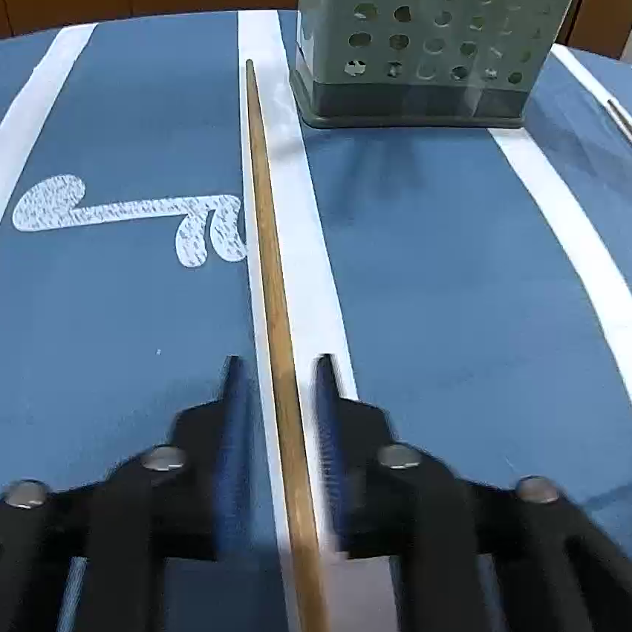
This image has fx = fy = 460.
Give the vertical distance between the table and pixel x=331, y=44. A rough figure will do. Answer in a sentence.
Its height is 42 millimeters.
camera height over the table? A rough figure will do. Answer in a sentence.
The camera is at 124 millimeters.
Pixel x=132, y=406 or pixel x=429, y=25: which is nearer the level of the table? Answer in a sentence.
Pixel x=132, y=406 is lower.
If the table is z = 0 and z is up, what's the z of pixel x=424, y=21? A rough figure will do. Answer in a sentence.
It's 57 millimeters up.
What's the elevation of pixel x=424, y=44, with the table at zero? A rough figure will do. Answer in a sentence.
It's 45 millimeters up.
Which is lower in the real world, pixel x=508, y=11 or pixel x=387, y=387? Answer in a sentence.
It's pixel x=387, y=387.
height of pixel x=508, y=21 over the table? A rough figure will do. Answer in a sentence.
It's 63 millimeters up.
